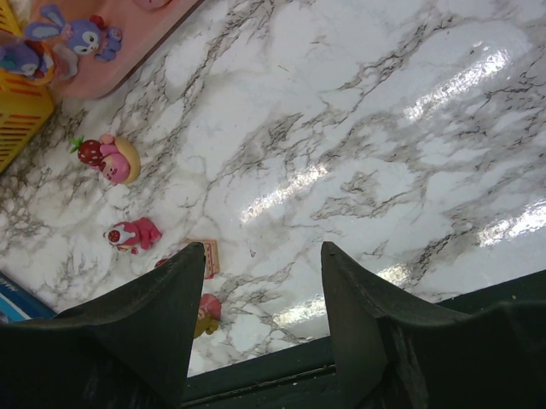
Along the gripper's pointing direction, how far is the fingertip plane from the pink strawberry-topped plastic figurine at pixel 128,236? Looks like 5.4 inches.
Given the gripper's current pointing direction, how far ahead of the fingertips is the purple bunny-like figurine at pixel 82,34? 10.3 inches from the fingertips.
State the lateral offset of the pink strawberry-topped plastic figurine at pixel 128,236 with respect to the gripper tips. Maybe 6.3 inches to the left.
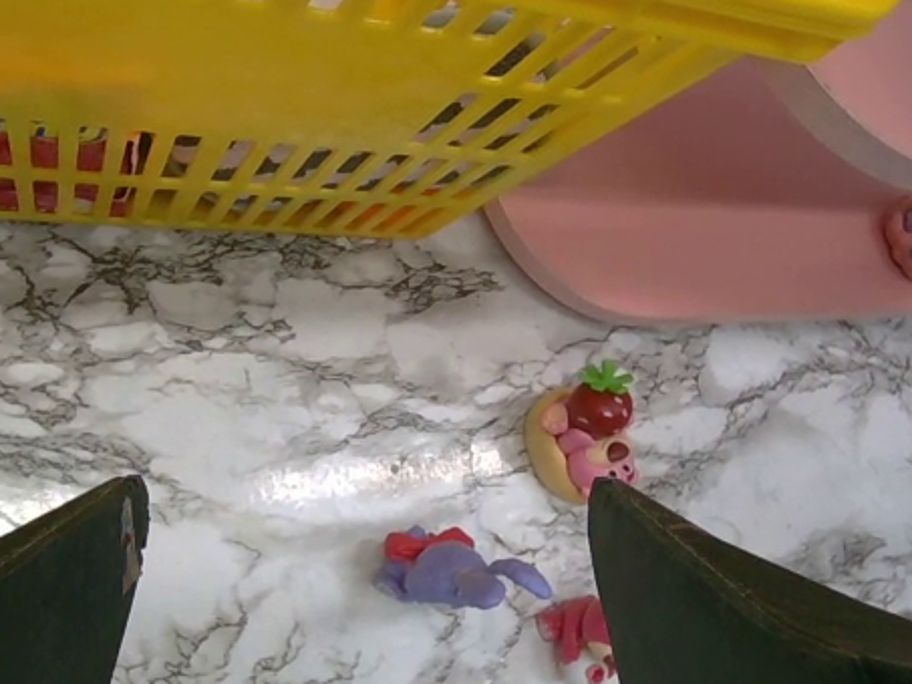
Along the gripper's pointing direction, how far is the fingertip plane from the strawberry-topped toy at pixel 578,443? Looks like 6.0 inches.
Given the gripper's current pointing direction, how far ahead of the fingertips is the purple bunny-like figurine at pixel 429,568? 3.0 inches from the fingertips.
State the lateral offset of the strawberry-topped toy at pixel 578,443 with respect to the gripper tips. Maybe 3.8 inches to the right.
